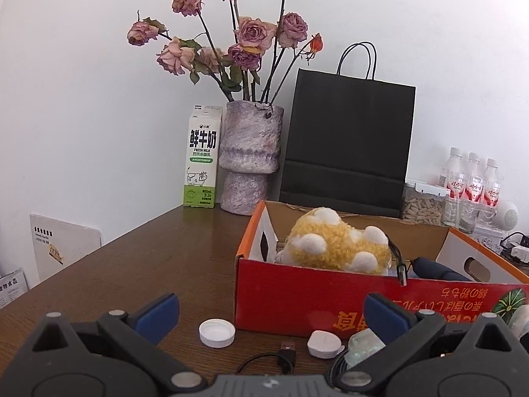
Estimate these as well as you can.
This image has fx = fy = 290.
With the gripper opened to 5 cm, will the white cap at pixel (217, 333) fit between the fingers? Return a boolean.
true

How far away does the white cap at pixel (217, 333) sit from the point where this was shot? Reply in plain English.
From where the picture was taken, the white cap at pixel (217, 333) is about 22.2 cm away.

